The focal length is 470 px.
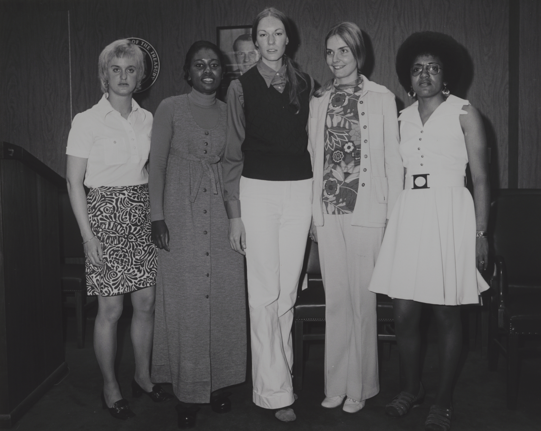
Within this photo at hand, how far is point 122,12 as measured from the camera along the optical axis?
3.91 metres

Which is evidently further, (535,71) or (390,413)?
(535,71)

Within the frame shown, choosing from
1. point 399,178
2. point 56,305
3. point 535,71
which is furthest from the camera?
point 535,71

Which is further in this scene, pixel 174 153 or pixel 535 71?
pixel 535 71

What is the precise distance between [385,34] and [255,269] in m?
2.48

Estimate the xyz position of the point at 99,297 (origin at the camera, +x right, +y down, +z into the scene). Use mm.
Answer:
(-803, 387, 2230)

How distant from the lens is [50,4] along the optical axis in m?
3.96

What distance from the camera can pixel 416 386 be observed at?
89.7 inches

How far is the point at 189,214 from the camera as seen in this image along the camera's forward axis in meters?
2.17

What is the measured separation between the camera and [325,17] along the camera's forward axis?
12.3ft

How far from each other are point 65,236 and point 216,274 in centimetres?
207

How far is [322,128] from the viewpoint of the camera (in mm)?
2170

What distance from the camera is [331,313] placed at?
2.24 m

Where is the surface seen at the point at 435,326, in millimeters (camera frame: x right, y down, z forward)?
(1279, 862, 3680)

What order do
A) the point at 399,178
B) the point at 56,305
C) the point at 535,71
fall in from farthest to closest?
the point at 535,71 > the point at 56,305 > the point at 399,178

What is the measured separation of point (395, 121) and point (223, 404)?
1.57 meters

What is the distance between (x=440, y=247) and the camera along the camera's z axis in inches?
80.4

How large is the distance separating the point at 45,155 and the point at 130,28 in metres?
1.31

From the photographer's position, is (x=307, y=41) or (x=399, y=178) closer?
(x=399, y=178)

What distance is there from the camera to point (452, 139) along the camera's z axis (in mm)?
2055

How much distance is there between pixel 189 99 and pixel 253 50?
1.77m

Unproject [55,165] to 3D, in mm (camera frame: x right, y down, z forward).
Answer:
(-1852, -435, 4082)

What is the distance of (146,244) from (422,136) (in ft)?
4.52
